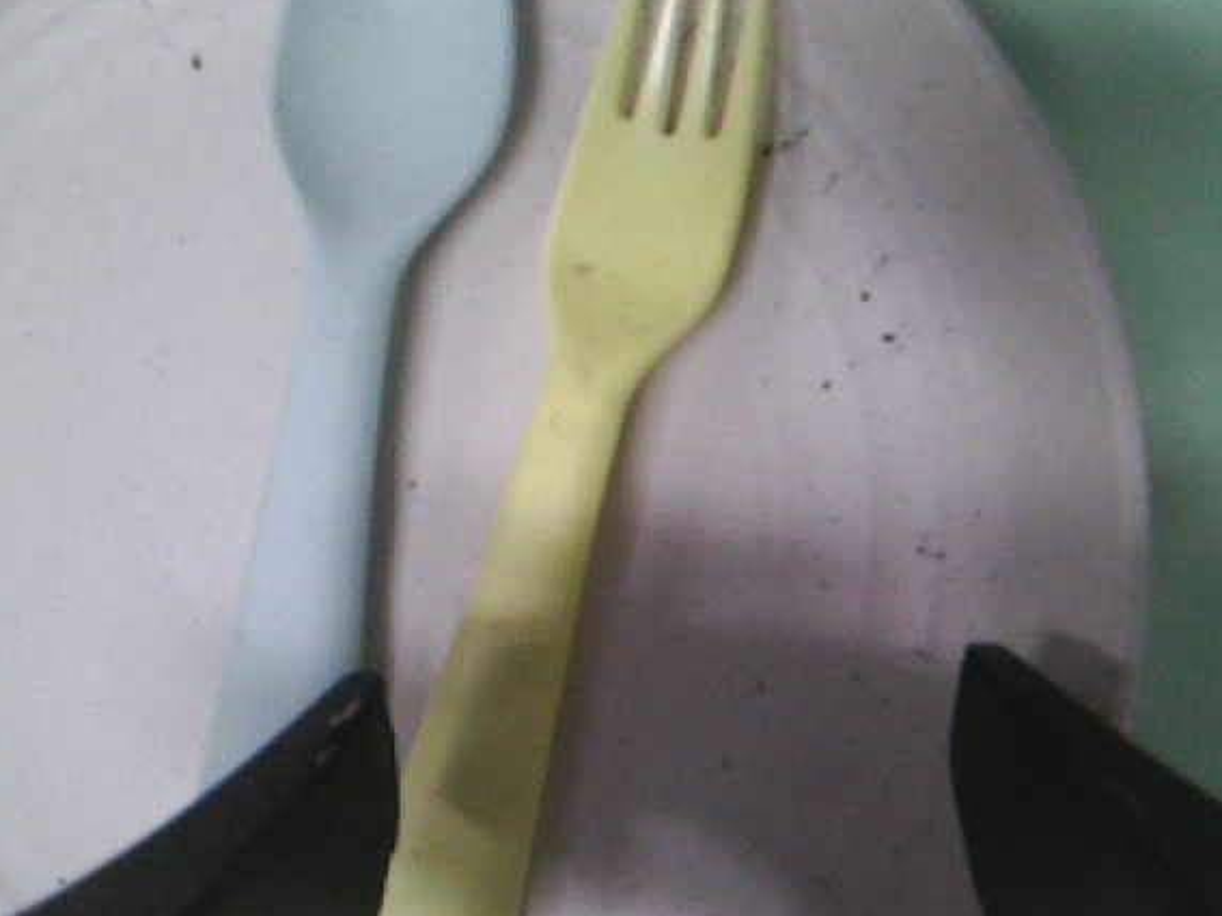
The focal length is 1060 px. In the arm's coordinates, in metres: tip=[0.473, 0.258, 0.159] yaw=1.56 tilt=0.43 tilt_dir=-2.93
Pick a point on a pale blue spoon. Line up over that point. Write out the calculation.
Pale blue spoon: pixel (399, 44)
Spot straight below the gripper: (709, 699)
Offset right in the image ≈ -0.037 m
Offset up in the image ≈ 0.086 m
Image right, in the arm's axes = (cos(yaw), sin(yaw)) = (cos(1.56), sin(1.56)) = (0.011, 1.000)
Image up, in the arm's axes = (-sin(yaw), cos(yaw)) = (-1.000, 0.011)
Move = offset right · image right + offset up · image up = -0.037 · (0.011, 1.000) + 0.086 · (-1.000, 0.011) = (-0.086, -0.036) m
Target = tip + move = (0.473, 0.258) + (-0.086, -0.036) = (0.387, 0.222) m
Length of the move = √((-0.086)² + (-0.036)²) = 0.093 m
Lined up to begin with (within 0.02 m)? 0.093 ≥ 0.02, so no
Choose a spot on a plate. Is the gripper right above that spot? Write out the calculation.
Plate: pixel (878, 473)
Spot straight below the gripper: (709, 699)
Offset right in the image ≈ 0.023 m
Offset up in the image ≈ 0.029 m
Image right, in the arm's axes = (cos(yaw), sin(yaw)) = (cos(1.56), sin(1.56)) = (0.011, 1.000)
Image up, in the arm's axes = (-sin(yaw), cos(yaw)) = (-1.000, 0.011)
Move = offset right · image right + offset up · image up = 0.023 · (0.011, 1.000) + 0.029 · (-1.000, 0.011) = (-0.029, 0.023) m
Target = tip + move = (0.473, 0.258) + (-0.029, 0.023) = (0.444, 0.281) m
Length of the move = √((-0.029)² + 0.023²) = 0.037 m
Lined up (within 0.02 m)? 0.037 ≥ 0.02, so no
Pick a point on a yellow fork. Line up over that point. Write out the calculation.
Yellow fork: pixel (658, 173)
Spot straight below the gripper: (709, 699)
Offset right in the image ≈ -0.005 m
Offset up in the image ≈ 0.069 m
Image right, in the arm's axes = (cos(yaw), sin(yaw)) = (cos(1.56), sin(1.56)) = (0.011, 1.000)
Image up, in the arm's axes = (-sin(yaw), cos(yaw)) = (-1.000, 0.011)
Move = offset right · image right + offset up · image up = -0.005 · (0.011, 1.000) + 0.069 · (-1.000, 0.011) = (-0.069, -0.004) m
Target = tip + move = (0.473, 0.258) + (-0.069, -0.004) = (0.404, 0.254) m
Length of the move = √((-0.069)² + (-0.004)²) = 0.069 m
Lined up to begin with (within 0.02 m)? 0.069 ≥ 0.02, so no
